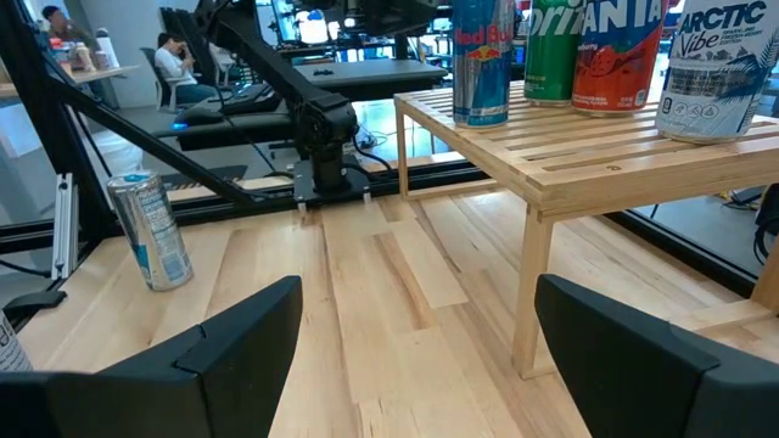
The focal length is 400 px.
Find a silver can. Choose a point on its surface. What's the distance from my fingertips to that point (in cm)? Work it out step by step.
Where the fingertips would meet: pixel (423, 288), depth ≈ 10.9 cm
Silver can: pixel (136, 190), depth ≈ 40.7 cm
Ahead = object depth - fingertip depth = 40.7 - 10.9 = 29.8 cm
Right of the fingertips ≈ -26.9 cm
Down from the fingertips ≈ -5.1 cm
Distance = sqrt(ahead^2 + right^2 + down^2) = sqrt(29.8^2 + (-26.9)^2 + (-5.1)^2) = 40.5 cm
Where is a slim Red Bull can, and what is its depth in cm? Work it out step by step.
Location: (482, 20)
Edge pixels: (454, 63), (510, 63)
Apparent size = 510 - 454 = 56 px
True size ≈ 4.9 cm
Depth = focal length * true size / apparent size = 400 * 4.9 / 56 = 35.0 cm
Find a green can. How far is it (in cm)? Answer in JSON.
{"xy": [548, 62], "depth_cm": 40.7}
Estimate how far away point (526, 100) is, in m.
0.46
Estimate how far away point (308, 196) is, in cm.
63.1
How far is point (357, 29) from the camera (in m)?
0.40
